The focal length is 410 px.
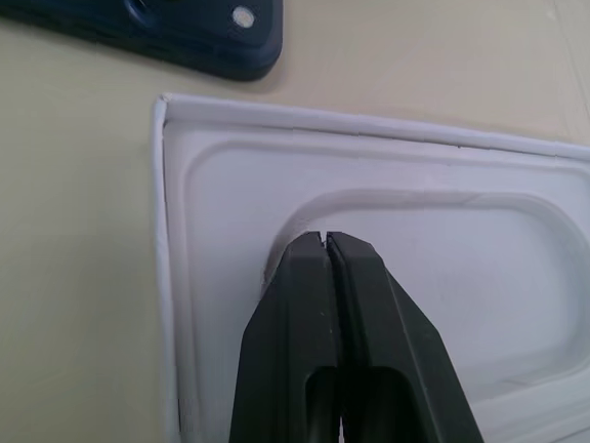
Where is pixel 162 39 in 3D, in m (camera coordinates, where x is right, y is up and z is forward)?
(-0.034, 0.047, 0.103)

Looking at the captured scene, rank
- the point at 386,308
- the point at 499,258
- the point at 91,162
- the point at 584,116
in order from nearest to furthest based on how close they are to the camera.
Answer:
the point at 386,308, the point at 91,162, the point at 499,258, the point at 584,116

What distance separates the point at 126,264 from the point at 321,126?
0.063m

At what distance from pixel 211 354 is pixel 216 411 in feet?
0.036

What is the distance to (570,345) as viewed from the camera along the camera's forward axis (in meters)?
0.135

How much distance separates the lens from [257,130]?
106 mm

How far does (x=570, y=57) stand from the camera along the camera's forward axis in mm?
216

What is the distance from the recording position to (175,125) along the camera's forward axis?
9.7 cm

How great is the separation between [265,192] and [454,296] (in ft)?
0.213

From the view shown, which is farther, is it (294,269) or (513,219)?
(513,219)

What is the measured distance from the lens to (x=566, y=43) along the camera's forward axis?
21.8 cm

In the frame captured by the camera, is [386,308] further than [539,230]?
No

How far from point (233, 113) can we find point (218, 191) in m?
0.021

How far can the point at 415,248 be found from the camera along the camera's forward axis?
120 mm

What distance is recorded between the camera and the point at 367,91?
0.455 feet

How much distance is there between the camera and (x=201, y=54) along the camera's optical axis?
108 mm

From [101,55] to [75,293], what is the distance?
61mm

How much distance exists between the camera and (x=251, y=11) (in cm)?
11.5

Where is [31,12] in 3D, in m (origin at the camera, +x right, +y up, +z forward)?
(-0.062, 0.049, 0.092)

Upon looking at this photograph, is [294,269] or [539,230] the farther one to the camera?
[539,230]

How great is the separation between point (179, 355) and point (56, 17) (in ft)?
0.275

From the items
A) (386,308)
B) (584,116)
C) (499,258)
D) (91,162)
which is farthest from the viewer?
(584,116)

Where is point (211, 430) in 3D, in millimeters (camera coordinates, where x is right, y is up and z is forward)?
(-16, -41, 78)
